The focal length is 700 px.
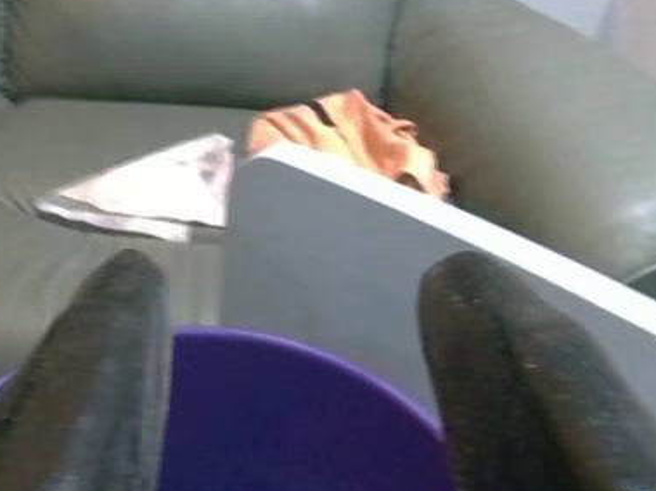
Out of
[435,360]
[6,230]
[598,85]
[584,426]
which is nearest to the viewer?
[584,426]

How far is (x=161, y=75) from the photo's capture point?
90.5cm

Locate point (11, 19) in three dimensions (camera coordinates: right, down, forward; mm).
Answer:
(-417, -298, 882)

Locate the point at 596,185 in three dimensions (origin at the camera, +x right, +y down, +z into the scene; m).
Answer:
(0.249, -0.056, 0.688)

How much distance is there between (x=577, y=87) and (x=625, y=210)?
218mm

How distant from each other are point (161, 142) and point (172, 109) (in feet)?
0.325

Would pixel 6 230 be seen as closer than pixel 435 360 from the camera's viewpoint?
No

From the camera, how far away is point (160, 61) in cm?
89.7

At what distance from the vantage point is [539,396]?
6.9 centimetres

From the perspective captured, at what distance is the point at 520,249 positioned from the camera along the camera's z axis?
0.392m

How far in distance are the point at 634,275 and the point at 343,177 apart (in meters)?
0.324

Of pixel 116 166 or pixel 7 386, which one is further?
pixel 116 166

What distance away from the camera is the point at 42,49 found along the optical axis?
0.879 m

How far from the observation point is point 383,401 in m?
0.362

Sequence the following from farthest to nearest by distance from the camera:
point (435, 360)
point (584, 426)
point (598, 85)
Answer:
1. point (598, 85)
2. point (435, 360)
3. point (584, 426)

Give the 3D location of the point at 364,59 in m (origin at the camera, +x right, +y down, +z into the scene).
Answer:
(0.047, -0.255, 0.973)

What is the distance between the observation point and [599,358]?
2.99 inches

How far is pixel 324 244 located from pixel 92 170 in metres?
0.419

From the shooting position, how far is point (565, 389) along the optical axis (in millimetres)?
69

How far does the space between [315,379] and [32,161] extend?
528 millimetres

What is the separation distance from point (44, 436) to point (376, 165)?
772 mm

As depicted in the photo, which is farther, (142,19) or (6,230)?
(142,19)

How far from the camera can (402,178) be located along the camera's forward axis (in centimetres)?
78.5
